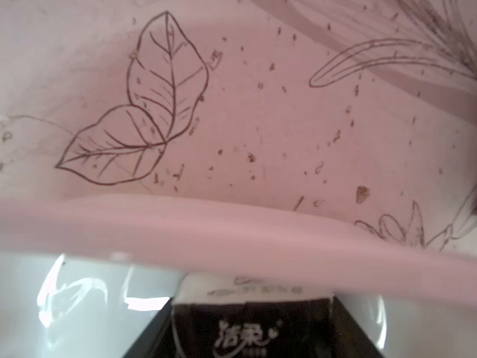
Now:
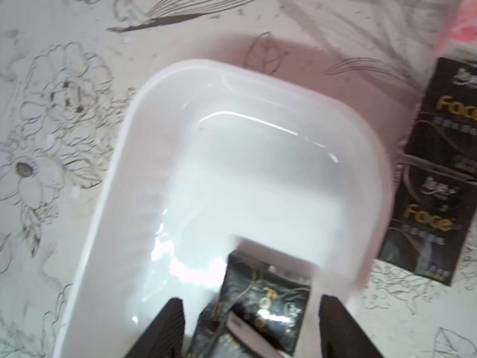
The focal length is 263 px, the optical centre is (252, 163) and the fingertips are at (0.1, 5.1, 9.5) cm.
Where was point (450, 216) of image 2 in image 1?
out of view
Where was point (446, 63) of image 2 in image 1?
out of view
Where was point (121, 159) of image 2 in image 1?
out of view
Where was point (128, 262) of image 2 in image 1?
out of view
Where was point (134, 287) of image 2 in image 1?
out of view
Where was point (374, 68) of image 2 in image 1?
[405, 59]
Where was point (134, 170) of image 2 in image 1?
out of view
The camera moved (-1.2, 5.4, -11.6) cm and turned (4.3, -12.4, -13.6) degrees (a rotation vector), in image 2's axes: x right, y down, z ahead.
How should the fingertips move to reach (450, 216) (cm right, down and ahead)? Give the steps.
Match in image 1: out of view, so can't triangulate
Depth by eye ≈ 16.5 cm
Right of the camera = (x - centre x) * depth / focal length = (450 - 252) * 16.5 / 263 = 12.4 cm
Down from the camera = (y - centre y) * depth / focal length = (216 - 163) * 16.5 / 263 = 3.3 cm
From the fingertips = (right, down, depth) - fingertips = (12.4, 3.3, 16.5) - (0.1, 5.1, 9.5) = (12.3, -1.8, 7.0) cm
Between the fingers? no
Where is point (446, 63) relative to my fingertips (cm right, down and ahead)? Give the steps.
Match in image 1: out of view, so can't triangulate
Depth by eye ≈ 16.9 cm
Right of the camera ≈ 12.5 cm
Down from the camera ≈ -6.0 cm
From the fingertips = (right, down, depth) - fingertips = (12.5, -6.0, 16.9) - (0.1, 5.1, 9.5) = (12.4, -11.1, 7.4) cm
Between the fingers? no
